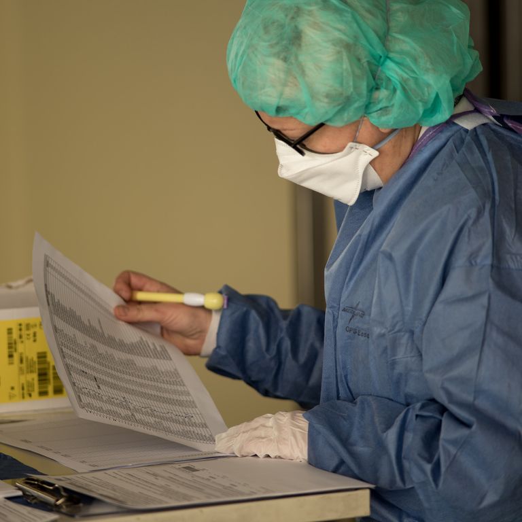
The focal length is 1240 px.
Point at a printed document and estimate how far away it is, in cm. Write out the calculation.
Location: (118, 359)
Opposite edges: (32, 253), (208, 450)
Size in pixels = sqrt((208 - 32)^2 + (450 - 253)^2) = 264 px
Real size: about 27.9 cm
Distance from the camera = focal length * real size / size in pixels = 1240 * 27.9 / 264 = 131.0 cm
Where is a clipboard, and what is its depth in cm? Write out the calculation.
Location: (63, 498)
Opposite edges: (14, 484), (128, 512)
Size in pixels = sqrt((128 - 14)^2 + (512 - 484)^2) = 117 px
Real size: about 9.7 cm
Distance from the camera = focal length * real size / size in pixels = 1240 * 9.7 / 117 = 102.8 cm
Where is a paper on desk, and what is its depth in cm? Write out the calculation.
Location: (204, 481)
Opposite edges: (41, 478), (367, 484)
Size in pixels = sqrt((367 - 41)^2 + (484 - 478)^2) = 326 px
Real size: about 28.0 cm
Distance from the camera = focal length * real size / size in pixels = 1240 * 28.0 / 326 = 106.5 cm
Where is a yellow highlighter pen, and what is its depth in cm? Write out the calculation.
Location: (183, 298)
Opposite edges: (131, 295), (225, 302)
Size in pixels = sqrt((225 - 131)^2 + (302 - 295)^2) = 94 px
Real size: about 11.2 cm
Distance from the camera = focal length * real size / size in pixels = 1240 * 11.2 / 94 = 147.7 cm
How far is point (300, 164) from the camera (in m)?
1.25
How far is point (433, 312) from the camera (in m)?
1.12
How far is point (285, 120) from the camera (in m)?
1.23
